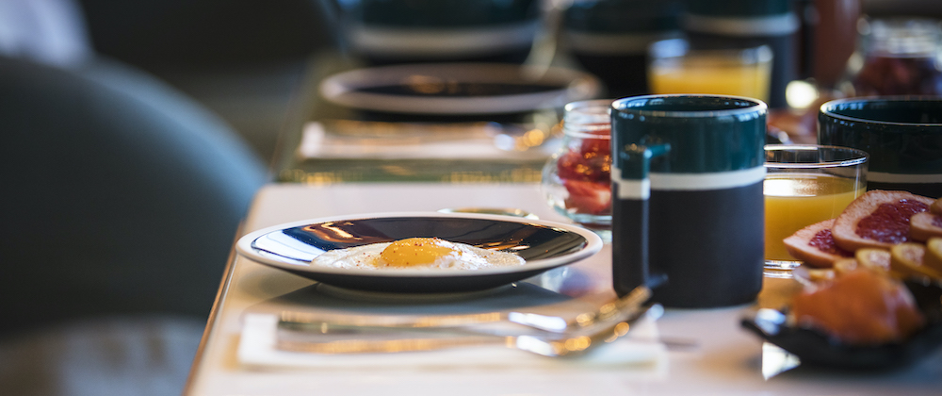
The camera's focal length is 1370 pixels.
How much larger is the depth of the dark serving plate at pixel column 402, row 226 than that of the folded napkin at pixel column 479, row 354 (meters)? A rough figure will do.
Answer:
0.18
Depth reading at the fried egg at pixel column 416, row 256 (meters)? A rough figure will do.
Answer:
0.76
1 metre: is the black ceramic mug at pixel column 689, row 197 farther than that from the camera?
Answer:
no
